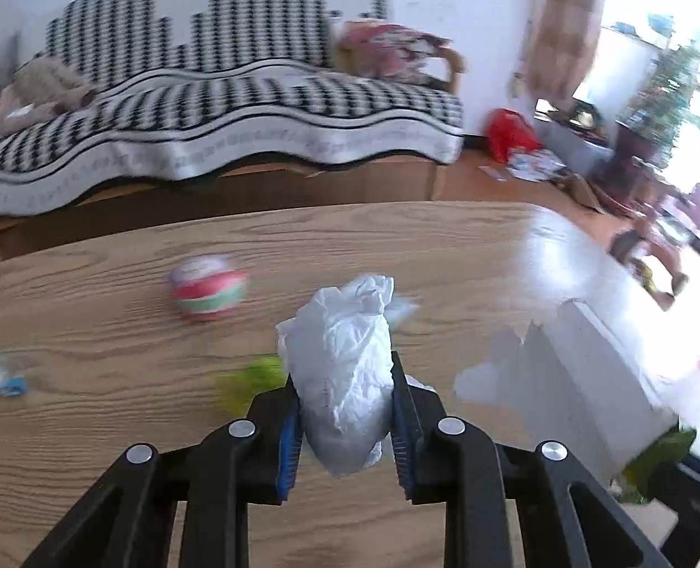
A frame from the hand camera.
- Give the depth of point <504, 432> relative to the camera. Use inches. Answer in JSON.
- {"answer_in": 9.2}
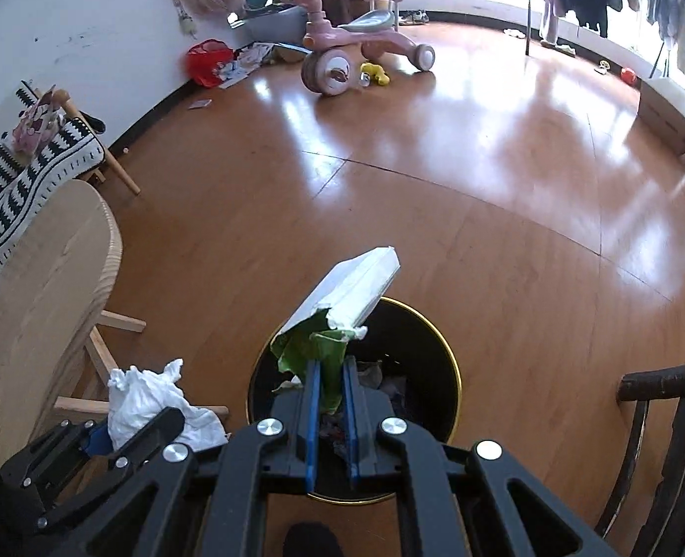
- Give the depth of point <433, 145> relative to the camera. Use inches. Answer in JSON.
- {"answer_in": 34.9}
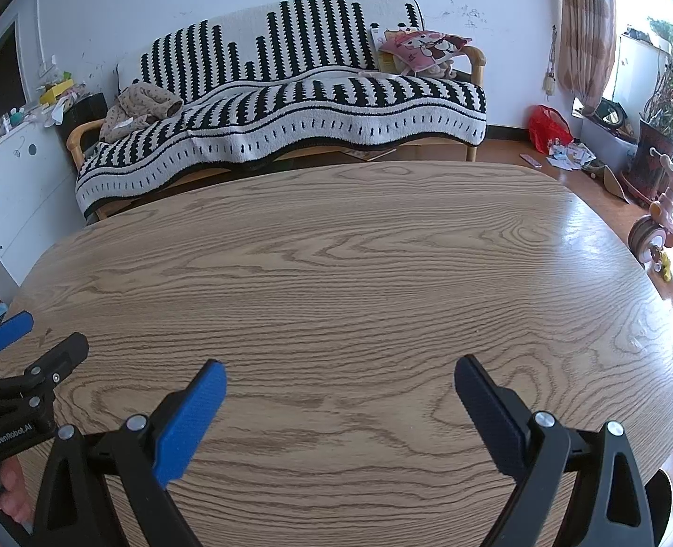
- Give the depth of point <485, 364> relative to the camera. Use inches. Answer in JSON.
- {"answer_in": 7.7}
